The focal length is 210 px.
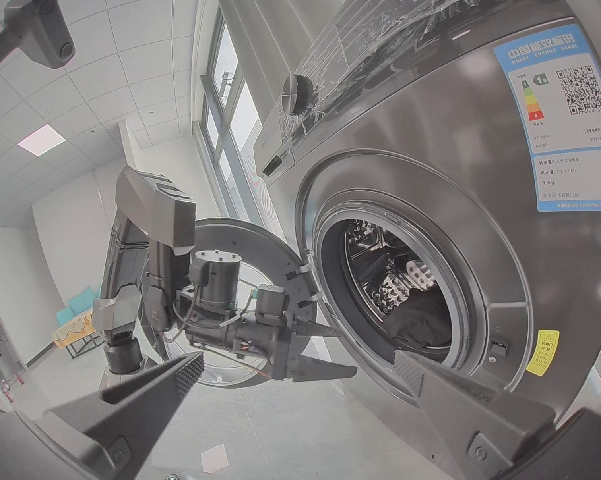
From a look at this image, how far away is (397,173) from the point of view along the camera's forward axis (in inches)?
7.48

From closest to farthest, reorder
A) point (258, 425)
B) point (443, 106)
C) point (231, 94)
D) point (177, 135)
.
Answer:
point (443, 106) < point (258, 425) < point (231, 94) < point (177, 135)

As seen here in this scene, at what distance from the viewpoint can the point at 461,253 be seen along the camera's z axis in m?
0.161

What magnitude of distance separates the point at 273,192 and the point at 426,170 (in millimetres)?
388

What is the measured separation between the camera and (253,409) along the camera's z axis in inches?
24.89

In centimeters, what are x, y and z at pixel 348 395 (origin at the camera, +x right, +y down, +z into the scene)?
(16.7, 53.4, 59.0)

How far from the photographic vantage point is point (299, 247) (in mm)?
496

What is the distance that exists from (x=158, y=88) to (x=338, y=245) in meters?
3.356

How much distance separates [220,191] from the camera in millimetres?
3416

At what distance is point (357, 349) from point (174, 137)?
4572 millimetres

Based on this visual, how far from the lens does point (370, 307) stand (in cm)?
46.4

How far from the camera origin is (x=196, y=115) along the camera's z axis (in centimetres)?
311.1

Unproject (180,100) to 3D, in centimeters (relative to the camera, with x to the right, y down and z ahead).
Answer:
(-185.5, -219.3, 256.9)

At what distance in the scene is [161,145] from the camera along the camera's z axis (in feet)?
10.656

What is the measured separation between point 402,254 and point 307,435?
0.654m

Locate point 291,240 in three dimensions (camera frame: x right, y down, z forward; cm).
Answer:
(-2.2, 0.0, 52.2)

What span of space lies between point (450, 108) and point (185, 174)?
4.104 metres

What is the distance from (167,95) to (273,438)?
3799 millimetres

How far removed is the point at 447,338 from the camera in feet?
1.018

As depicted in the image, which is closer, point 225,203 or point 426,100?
point 426,100

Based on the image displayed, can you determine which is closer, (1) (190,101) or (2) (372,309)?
(2) (372,309)

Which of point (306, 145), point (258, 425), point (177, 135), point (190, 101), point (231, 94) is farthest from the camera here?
point (177, 135)

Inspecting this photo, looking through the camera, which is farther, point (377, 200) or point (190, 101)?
point (190, 101)
